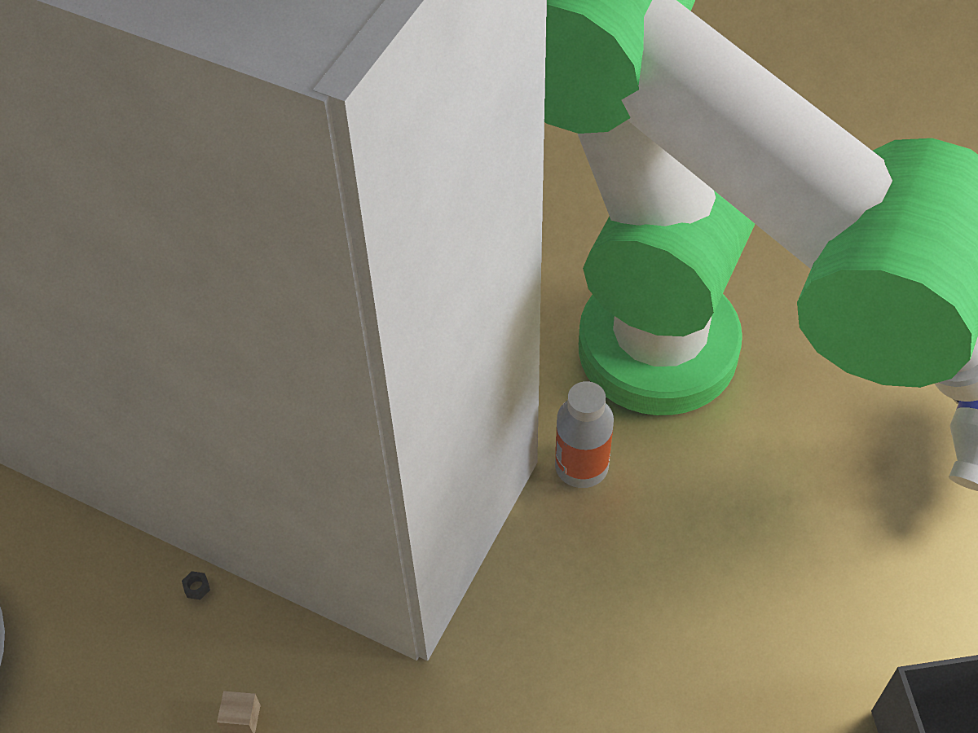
between the spot at (418,372) and the bottle at (583,436) which is further from camera
(a) the bottle at (583,436)
(b) the spot at (418,372)
(a)
How distant is the block at (238,713) from the nut at (193,579)?
(a) 0.066 m
(b) 0.132 m
(c) 0.033 m
(b)
Checking: how far is the nut at (193,579) from my camera right now?
(a) 1.087 m
(b) 0.496 m
(a)
